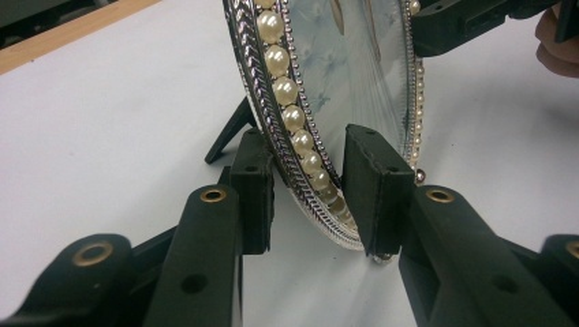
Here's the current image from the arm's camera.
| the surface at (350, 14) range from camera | 4.3 in. |
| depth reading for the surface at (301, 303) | 5.6 in. |
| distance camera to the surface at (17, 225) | 6.7 in. |
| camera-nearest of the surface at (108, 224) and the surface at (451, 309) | The surface at (451, 309). |
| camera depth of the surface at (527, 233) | 6.5 in. |
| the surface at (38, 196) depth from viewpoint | 7.2 in. |
